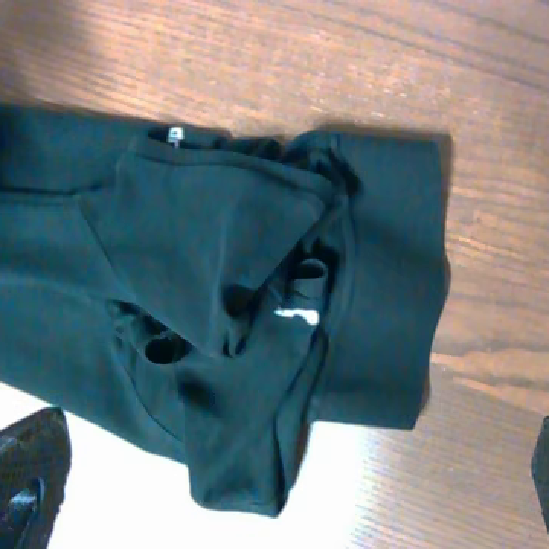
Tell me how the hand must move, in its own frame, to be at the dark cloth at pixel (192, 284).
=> Move the gripper 0.066 meters to the left, 0.057 meters down and 0.192 meters forward.
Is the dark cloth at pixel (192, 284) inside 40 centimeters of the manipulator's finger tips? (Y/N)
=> Y
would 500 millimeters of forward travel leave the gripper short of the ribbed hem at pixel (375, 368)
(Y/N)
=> N
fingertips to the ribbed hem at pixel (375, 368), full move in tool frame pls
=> The fingertips will meet the ribbed hem at pixel (375, 368) after a gripper-frame move of 0.046 meters to the right, 0.116 meters down and 0.191 meters forward.
